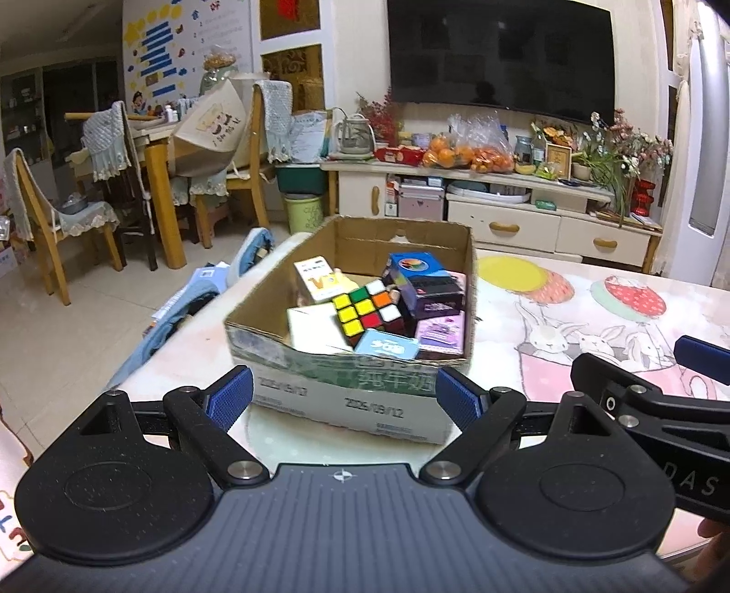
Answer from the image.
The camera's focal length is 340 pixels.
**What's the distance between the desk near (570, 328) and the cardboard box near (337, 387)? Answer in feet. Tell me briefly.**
They're about 1.2 ft apart.

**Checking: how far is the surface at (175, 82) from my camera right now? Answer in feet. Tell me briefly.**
Somewhere near 5.8 ft.

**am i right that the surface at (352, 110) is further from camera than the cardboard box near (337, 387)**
yes

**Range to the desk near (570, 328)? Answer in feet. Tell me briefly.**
It's 1.4 ft away.

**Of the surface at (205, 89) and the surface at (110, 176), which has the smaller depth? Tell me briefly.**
Should be the surface at (110, 176).

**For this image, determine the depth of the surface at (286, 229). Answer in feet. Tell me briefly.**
Roughly 6.2 ft.

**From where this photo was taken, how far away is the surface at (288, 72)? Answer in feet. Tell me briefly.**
The surface at (288, 72) sits about 5.2 ft away.

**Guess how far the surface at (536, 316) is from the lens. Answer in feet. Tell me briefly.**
Approximately 1.5 ft.

